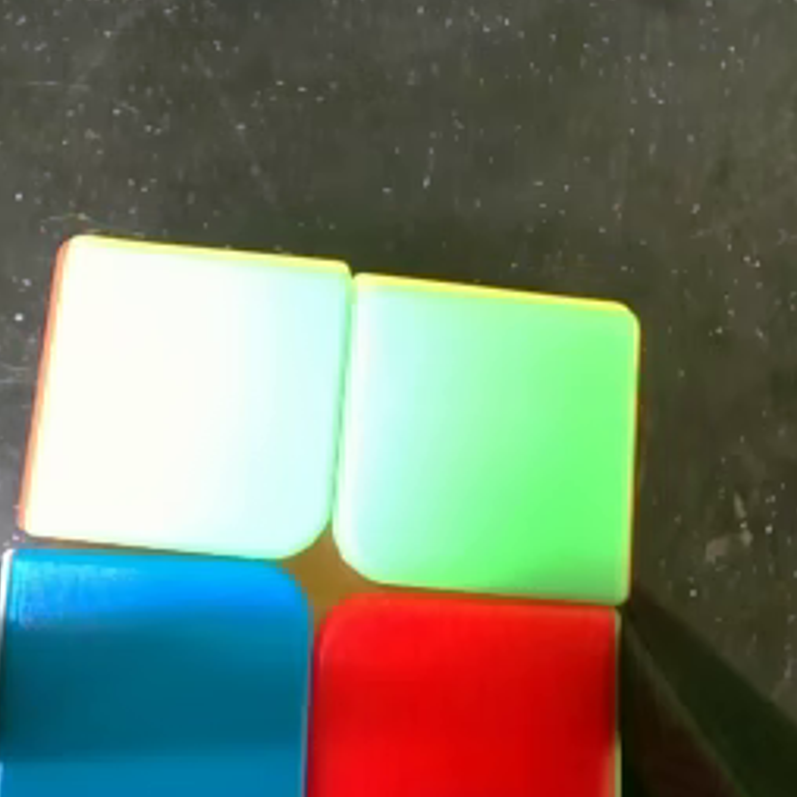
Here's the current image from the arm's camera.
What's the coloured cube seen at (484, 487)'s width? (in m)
approximately 0.026 m
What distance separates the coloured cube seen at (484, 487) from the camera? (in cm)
approximately 8.9 cm
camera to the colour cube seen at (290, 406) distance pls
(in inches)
approximately 3.5 in
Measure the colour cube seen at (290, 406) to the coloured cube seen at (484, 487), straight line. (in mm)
approximately 18 mm
